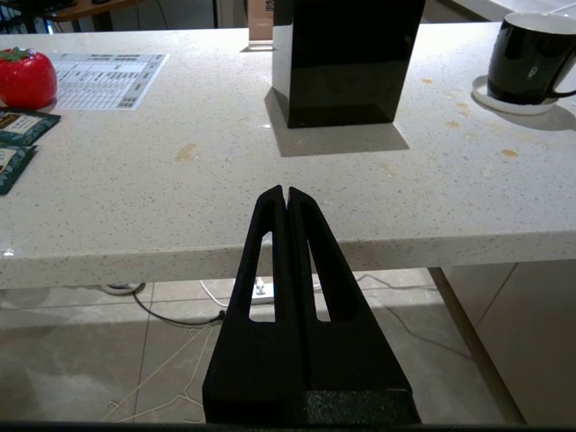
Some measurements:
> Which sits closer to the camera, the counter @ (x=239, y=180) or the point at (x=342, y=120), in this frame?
counter @ (x=239, y=180)
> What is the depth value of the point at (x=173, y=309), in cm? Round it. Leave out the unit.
130
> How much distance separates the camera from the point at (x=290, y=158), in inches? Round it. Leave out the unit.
17
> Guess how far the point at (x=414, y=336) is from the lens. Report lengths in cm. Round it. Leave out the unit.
128
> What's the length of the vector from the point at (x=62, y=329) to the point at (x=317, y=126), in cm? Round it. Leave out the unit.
116
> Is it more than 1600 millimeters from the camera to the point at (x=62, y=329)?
No
